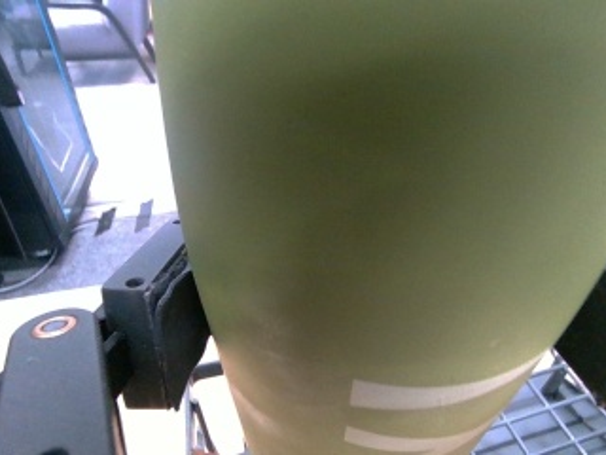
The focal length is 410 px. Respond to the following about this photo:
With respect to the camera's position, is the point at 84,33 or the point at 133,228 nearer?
the point at 133,228

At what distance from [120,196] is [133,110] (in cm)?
97.3

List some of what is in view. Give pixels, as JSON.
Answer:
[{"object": "green bottle", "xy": [427, 190]}]

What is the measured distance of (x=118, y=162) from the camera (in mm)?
1977

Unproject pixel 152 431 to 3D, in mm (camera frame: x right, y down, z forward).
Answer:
(-94, 128, 263)

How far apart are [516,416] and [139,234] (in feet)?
4.884

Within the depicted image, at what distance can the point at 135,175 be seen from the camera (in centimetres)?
188.0

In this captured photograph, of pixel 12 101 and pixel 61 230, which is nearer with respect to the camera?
pixel 12 101

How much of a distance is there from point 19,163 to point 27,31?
1.763 ft

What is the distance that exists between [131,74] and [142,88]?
0.876ft

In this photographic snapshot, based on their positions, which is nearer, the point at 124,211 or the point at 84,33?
the point at 124,211

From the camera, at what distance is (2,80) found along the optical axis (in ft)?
3.599

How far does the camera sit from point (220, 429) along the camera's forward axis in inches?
10.54

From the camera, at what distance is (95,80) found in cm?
288.6

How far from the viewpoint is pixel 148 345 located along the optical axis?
0.241ft

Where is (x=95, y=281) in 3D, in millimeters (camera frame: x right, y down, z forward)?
(-653, 170, 1331)

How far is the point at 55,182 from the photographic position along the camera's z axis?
1471 mm

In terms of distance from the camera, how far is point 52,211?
53.03 inches
